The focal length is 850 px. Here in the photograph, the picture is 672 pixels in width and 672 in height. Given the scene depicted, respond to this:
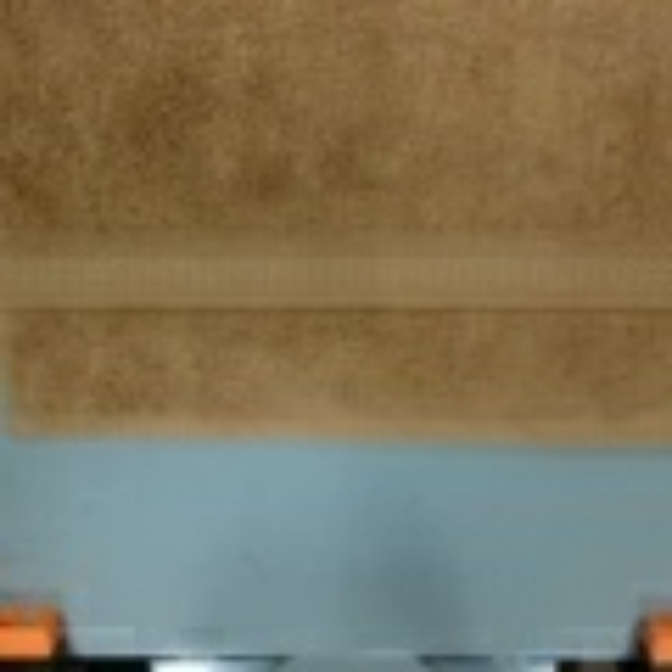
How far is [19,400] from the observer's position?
0.335 meters

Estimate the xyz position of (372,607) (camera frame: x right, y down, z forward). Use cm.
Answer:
(0.4, 11.0, 38.1)

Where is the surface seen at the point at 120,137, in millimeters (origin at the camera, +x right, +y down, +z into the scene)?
(-84, -78, 294)

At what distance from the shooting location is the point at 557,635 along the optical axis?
0.385 m

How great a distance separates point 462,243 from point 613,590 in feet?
0.573

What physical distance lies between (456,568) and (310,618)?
7.0cm

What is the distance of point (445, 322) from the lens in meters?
0.322

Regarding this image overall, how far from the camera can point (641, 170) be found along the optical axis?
29.8 centimetres

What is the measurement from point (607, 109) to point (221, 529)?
22.6 centimetres

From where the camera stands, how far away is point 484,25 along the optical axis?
11.04 inches

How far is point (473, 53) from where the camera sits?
0.930 ft

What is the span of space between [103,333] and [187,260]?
0.045 meters

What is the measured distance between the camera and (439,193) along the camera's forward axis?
0.302 meters

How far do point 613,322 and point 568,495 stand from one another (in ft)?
0.265

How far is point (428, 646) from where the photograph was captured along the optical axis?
38.9 centimetres

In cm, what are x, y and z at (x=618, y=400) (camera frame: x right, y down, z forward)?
(10.0, 1.5, 33.4)

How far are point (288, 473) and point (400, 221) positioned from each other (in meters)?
0.118

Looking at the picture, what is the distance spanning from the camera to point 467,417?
13.30 inches
